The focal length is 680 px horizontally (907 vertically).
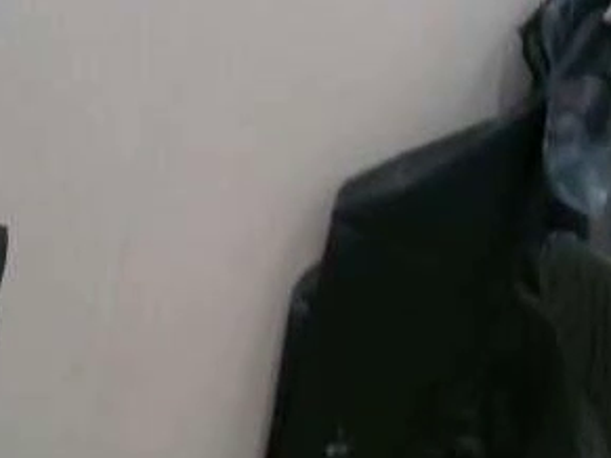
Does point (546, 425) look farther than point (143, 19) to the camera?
Yes

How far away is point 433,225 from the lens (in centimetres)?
44.2

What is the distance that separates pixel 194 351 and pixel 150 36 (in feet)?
0.519

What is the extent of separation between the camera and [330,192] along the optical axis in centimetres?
45.2

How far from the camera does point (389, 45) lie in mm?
439

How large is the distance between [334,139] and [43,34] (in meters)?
0.186

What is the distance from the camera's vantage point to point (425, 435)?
475 millimetres

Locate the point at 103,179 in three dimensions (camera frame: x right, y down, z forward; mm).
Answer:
(-125, -23, 412)

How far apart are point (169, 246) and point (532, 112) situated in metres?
0.232

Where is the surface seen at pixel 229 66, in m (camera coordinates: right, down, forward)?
(-0.047, -0.075, 0.417)

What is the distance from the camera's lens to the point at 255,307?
0.457 metres

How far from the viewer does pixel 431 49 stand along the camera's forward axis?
17.58 inches

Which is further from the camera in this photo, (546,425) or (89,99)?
(546,425)

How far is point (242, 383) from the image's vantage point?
1.532 ft

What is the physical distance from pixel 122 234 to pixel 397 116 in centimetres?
18.5

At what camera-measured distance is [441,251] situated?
447 millimetres

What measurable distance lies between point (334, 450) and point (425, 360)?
75 millimetres

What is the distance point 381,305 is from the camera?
0.449m

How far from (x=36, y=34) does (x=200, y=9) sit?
0.097 m

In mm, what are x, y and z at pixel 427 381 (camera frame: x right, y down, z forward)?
(79, 76, 466)
